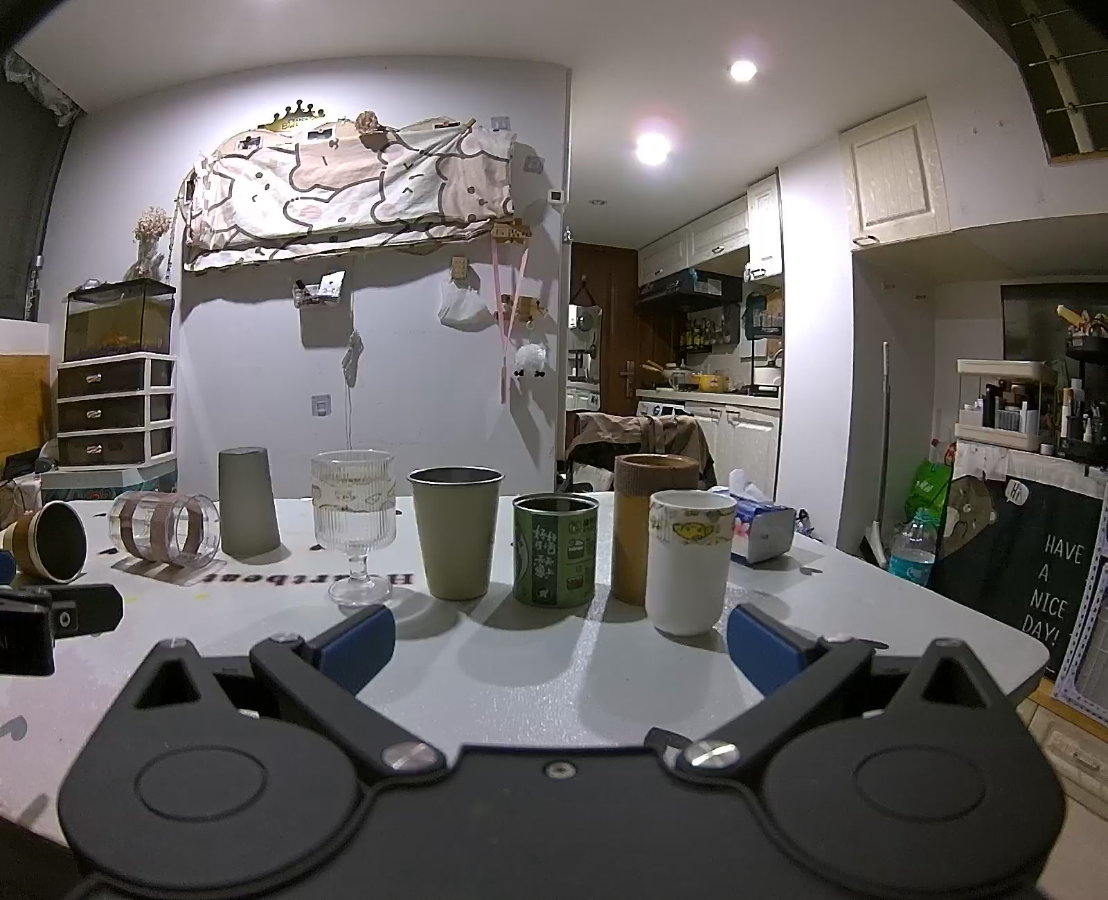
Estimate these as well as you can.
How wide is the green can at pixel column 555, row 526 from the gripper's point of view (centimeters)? 6.6 centimeters
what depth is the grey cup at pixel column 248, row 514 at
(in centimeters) 48.2 centimeters
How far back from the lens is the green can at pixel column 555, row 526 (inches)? 15.7 inches
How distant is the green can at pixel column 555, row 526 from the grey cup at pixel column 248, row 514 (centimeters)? 34.6 centimeters
